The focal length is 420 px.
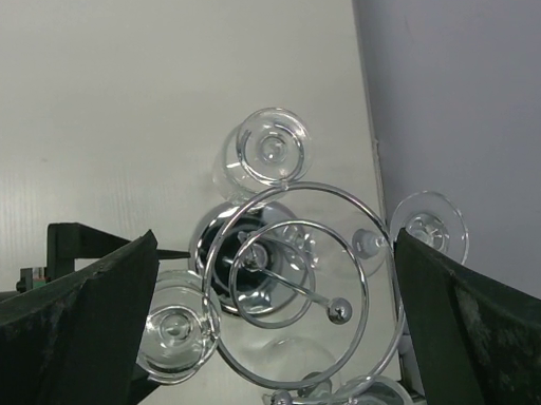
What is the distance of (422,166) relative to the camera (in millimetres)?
512

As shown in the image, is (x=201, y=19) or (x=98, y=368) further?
(x=201, y=19)

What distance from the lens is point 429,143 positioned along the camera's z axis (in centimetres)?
49.5

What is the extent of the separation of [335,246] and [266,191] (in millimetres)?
270

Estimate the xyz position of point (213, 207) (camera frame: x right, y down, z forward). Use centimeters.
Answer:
(-6.8, 0.5, 51.2)

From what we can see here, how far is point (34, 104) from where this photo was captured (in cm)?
48.1

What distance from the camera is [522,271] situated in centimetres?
38.1

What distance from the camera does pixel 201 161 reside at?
0.514 m

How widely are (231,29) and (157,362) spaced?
426mm

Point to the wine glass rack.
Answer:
(258, 287)

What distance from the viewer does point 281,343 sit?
20.25 inches

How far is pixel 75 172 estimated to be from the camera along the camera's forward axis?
0.484 metres

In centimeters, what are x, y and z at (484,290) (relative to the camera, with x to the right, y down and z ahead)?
(4.7, 1.9, 8.9)

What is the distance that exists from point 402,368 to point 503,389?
0.541m

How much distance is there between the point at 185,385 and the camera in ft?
1.598

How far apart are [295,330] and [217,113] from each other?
11.38 inches

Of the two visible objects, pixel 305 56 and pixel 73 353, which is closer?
pixel 73 353

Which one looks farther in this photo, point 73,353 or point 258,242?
point 258,242
